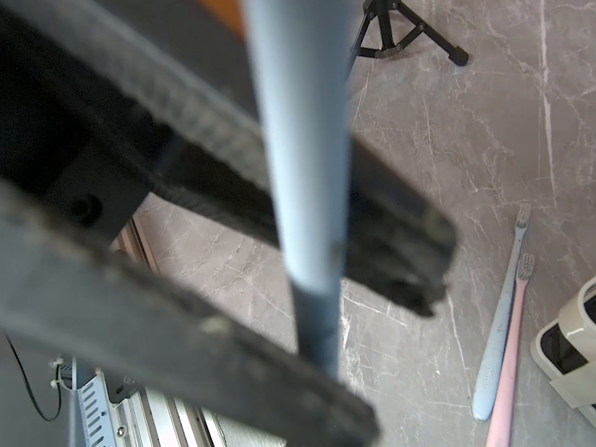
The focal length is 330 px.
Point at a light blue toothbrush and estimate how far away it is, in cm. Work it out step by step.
Pixel: (487, 381)
Opposite edges: (478, 420), (529, 205)
Size in pixels = sqrt((529 - 478)^2 + (420 - 205)^2) = 221 px
Actual size: about 18.4 cm
Distance = focal length * actual size / size in pixels = 330 * 18.4 / 221 = 27.5 cm
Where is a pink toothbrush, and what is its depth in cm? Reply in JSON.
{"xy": [500, 426], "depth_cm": 25.3}
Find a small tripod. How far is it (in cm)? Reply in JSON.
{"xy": [385, 2], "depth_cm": 38.6}
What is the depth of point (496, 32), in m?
0.416
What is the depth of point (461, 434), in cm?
26.5
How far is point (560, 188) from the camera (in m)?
0.315
